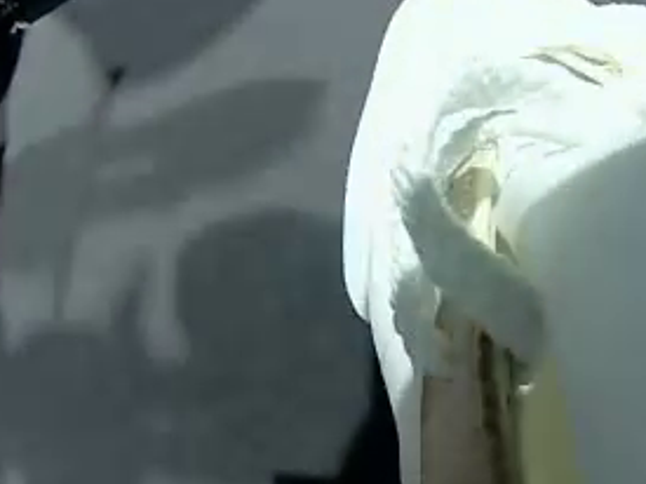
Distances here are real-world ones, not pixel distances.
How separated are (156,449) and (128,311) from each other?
0.199 ft

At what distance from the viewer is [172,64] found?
25.5 centimetres

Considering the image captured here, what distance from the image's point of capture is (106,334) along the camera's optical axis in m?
0.21

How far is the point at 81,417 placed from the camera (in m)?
0.20

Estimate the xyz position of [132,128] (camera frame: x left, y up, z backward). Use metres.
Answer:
(0.104, 0.063, -0.248)

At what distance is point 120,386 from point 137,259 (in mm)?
55

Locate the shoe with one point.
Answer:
(539, 146)

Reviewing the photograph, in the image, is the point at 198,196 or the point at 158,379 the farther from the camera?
the point at 198,196

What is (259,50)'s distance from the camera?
0.770 ft

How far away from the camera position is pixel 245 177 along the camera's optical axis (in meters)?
0.21

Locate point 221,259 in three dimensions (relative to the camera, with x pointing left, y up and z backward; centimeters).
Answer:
(4.1, -0.6, -20.0)

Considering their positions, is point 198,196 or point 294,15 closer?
point 198,196

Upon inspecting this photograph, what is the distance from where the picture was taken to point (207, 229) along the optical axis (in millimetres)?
207

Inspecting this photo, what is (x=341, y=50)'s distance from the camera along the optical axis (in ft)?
0.71

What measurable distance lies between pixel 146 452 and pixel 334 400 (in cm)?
8.8

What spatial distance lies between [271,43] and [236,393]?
16.2 centimetres

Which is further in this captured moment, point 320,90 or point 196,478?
point 320,90

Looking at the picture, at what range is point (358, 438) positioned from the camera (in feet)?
0.52
